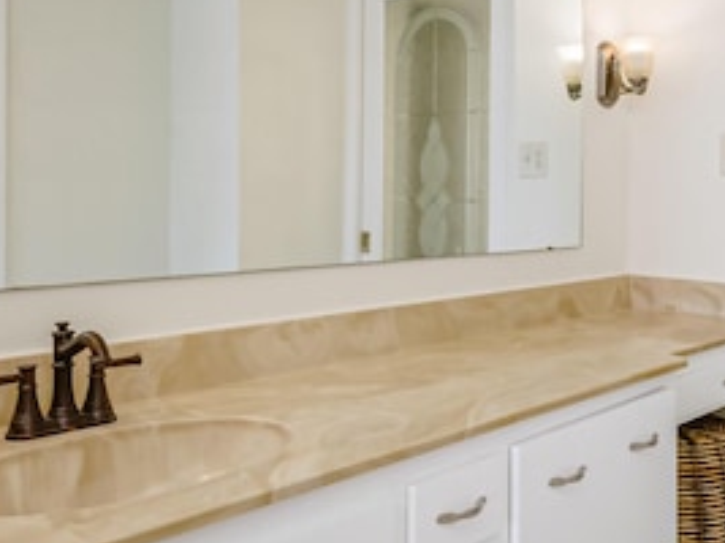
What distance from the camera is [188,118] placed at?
171 centimetres

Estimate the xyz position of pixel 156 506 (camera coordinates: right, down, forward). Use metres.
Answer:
(-0.25, 0.29, 1.10)

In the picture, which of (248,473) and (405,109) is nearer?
(248,473)

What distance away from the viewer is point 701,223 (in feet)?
8.51

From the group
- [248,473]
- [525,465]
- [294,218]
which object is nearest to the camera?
[248,473]

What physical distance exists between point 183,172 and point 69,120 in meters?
0.23

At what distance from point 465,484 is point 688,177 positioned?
1.62 meters

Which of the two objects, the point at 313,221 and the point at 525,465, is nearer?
the point at 525,465

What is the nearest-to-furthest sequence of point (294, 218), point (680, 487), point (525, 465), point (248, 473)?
point (248, 473) → point (525, 465) → point (294, 218) → point (680, 487)

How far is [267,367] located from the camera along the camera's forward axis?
1.82 metres

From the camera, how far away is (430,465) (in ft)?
4.56

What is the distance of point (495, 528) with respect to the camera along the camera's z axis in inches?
59.3

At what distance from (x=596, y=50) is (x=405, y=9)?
2.74ft

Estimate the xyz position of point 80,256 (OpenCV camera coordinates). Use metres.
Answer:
(-0.50, -0.03, 1.58)

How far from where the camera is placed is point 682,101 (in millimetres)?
2611

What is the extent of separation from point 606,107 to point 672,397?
1.11 m

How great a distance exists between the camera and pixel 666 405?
6.21 ft

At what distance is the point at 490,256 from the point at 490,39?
60 centimetres

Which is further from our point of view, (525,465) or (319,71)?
(319,71)

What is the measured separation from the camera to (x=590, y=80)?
258 cm

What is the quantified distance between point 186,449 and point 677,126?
191 centimetres

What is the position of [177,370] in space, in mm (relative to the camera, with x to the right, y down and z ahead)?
(-346, 185, 1693)

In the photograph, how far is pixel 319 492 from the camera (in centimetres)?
123
